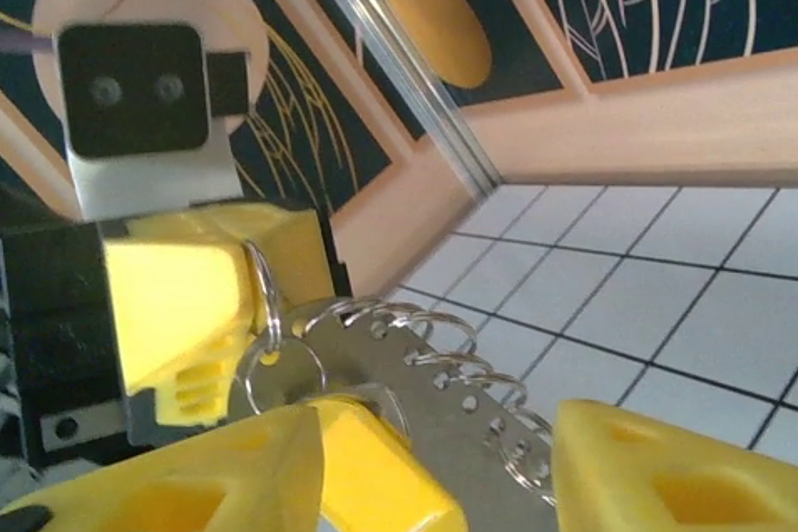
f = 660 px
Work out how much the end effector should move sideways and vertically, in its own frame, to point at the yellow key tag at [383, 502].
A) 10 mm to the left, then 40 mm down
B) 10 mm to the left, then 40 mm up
A
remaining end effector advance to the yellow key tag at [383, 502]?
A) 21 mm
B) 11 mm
A
